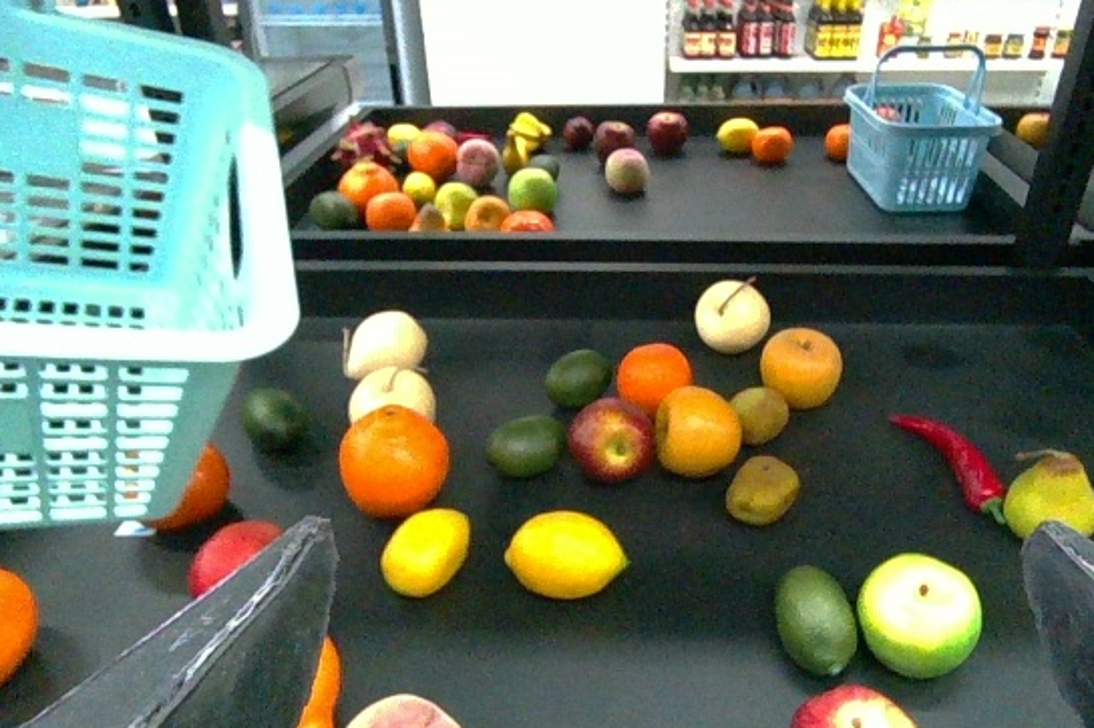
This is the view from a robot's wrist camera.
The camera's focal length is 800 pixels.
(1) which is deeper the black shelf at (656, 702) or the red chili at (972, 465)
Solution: It would be the red chili.
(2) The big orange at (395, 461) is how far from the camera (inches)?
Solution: The camera is 27.0in from the big orange at (395, 461).
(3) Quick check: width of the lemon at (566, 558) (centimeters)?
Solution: The lemon at (566, 558): about 8.1cm.
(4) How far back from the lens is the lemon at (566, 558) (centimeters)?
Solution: Roughly 62.1cm.
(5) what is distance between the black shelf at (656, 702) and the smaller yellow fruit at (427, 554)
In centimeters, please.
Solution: The distance is about 20.9cm.
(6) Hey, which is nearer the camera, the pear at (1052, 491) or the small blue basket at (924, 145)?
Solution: the pear
